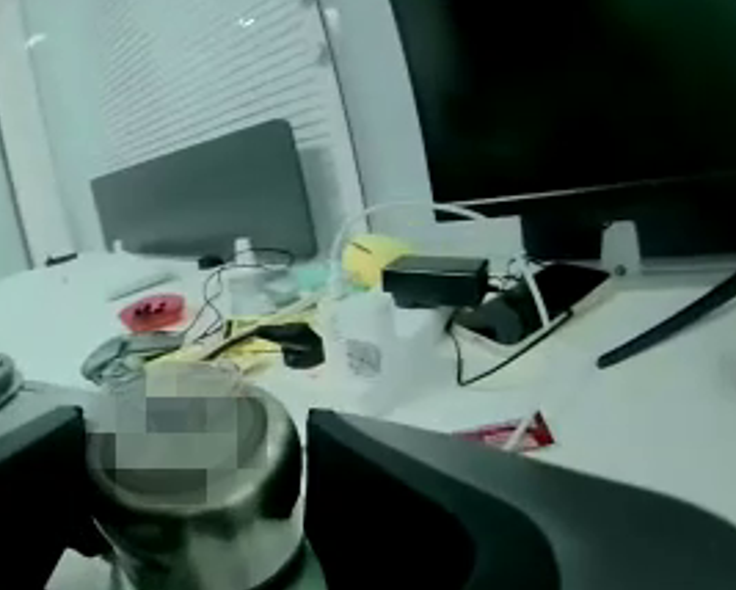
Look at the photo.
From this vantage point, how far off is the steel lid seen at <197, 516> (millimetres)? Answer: I'd say 76 mm.
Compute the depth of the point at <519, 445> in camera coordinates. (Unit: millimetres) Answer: Approximately 262 mm.
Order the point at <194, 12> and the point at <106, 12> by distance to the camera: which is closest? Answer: The point at <194, 12> is closest.
